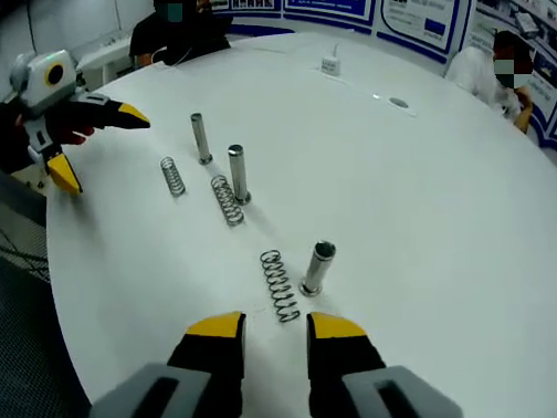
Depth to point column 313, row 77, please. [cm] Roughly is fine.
43

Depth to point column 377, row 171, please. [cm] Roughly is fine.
24

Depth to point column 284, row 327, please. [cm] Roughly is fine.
14

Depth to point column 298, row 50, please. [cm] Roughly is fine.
60

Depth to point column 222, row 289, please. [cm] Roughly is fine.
16

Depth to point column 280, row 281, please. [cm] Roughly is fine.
16

